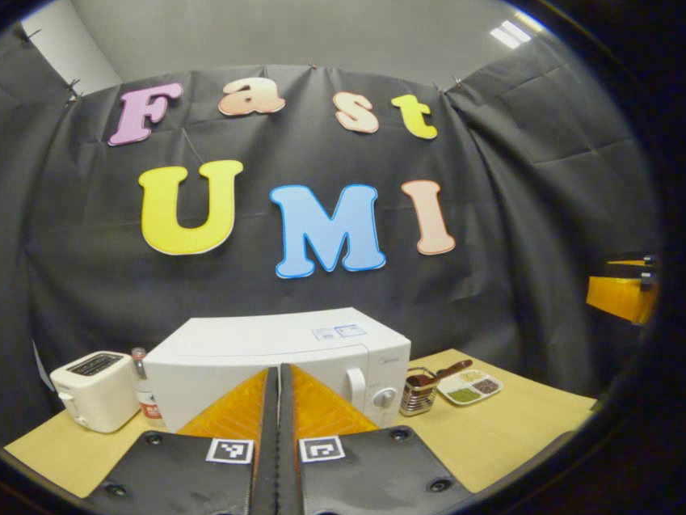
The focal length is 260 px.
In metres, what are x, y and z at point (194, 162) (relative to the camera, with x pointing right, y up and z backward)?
(-0.481, 0.368, -0.708)

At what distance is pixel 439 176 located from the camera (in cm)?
102.2

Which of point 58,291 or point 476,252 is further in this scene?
point 476,252

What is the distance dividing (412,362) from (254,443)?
0.87 m

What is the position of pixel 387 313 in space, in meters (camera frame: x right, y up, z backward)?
(0.157, -0.211, -0.854)

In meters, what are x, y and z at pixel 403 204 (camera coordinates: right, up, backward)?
(0.234, 0.220, -0.936)

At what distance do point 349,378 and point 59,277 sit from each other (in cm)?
93.1

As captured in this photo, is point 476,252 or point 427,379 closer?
point 427,379

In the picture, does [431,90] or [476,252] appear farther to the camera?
[431,90]

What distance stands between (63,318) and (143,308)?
0.35 m

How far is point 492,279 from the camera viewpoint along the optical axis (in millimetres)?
1005

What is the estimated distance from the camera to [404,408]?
0.51 m

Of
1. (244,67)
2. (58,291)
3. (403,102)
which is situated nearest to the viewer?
(58,291)

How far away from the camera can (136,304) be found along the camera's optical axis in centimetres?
57.8

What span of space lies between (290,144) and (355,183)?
282mm

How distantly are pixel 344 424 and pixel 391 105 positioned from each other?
1.33 meters

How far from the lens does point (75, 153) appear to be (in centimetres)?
50.4

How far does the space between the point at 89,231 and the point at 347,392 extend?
901 millimetres

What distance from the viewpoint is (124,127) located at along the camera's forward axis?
61.6 centimetres

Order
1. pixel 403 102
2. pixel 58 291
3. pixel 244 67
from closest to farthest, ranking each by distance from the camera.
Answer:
pixel 58 291 < pixel 244 67 < pixel 403 102

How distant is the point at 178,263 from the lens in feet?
2.13

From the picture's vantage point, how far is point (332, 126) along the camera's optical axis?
2.974 feet

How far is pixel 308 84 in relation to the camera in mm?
929
